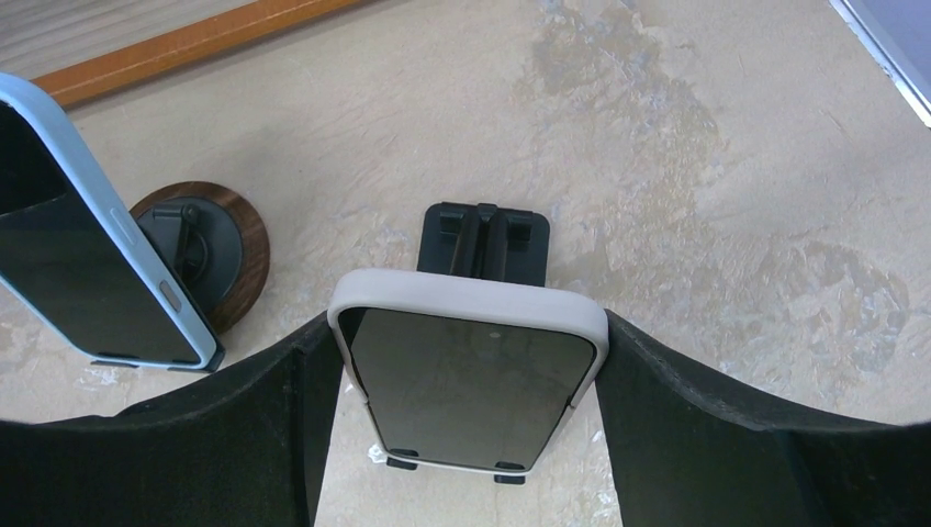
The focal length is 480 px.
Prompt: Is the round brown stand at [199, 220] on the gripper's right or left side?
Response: left

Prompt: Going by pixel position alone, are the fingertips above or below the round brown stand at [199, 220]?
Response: below

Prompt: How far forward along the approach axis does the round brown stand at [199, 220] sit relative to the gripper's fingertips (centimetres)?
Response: ~10.7cm

